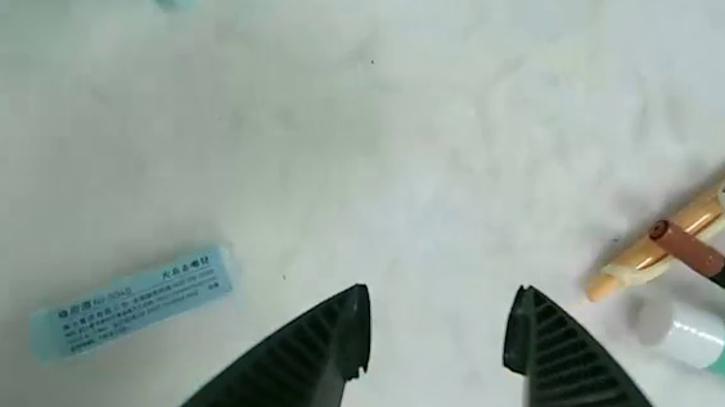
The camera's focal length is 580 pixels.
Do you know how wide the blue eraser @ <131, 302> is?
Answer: 1.7 centimeters
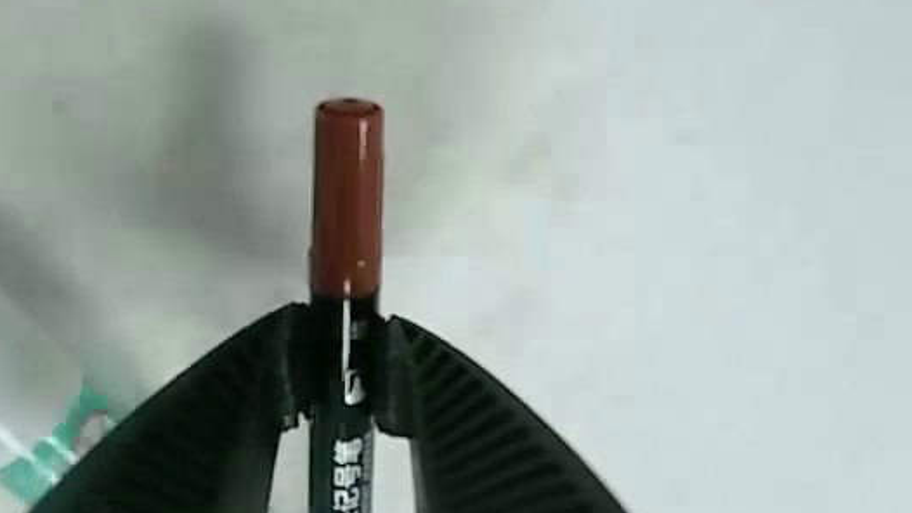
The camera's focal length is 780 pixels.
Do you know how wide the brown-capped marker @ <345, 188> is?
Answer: 1.1 centimeters
